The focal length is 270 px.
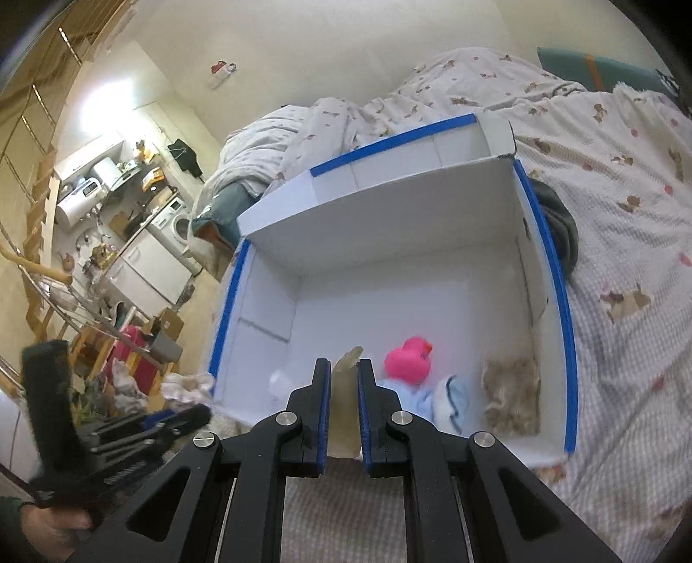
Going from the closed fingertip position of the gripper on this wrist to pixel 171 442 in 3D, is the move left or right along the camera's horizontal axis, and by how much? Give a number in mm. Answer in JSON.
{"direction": "left", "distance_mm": 125}

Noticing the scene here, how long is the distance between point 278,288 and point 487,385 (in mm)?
299

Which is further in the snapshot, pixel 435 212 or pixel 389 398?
pixel 435 212

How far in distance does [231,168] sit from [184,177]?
272.3 centimetres

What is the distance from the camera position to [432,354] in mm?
266

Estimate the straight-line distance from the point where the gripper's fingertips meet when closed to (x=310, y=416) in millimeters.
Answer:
45

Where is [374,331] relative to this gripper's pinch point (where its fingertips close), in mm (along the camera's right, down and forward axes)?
(36, 1, 186)

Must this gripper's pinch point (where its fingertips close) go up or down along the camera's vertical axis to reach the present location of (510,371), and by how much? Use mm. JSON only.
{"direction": "down", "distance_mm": 30}

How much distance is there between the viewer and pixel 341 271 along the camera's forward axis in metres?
0.385

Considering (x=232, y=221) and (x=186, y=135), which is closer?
(x=232, y=221)

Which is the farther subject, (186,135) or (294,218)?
(186,135)

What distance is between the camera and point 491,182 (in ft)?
0.656

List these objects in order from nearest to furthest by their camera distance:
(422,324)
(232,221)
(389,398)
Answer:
(389,398) → (422,324) → (232,221)

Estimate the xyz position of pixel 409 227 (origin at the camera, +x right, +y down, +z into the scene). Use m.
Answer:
(0.073, -0.081, 0.282)

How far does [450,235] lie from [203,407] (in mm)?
303

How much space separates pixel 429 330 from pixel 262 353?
214 millimetres

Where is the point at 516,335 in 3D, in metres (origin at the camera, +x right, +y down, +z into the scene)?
(0.172, 0.035, 0.224)

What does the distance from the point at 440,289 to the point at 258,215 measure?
0.273 m

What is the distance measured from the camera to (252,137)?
0.884m

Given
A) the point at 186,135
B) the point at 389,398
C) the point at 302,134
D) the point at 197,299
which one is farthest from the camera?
the point at 186,135

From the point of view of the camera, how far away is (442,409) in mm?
195

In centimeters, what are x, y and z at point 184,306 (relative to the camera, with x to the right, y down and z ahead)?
(-157.9, 6.0, 229.9)

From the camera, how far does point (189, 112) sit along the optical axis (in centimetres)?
255.9

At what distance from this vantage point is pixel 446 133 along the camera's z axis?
1.174ft

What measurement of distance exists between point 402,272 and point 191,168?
343.6cm

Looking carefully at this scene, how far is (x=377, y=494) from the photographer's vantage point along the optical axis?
0.673ft

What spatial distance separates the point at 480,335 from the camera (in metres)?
0.246
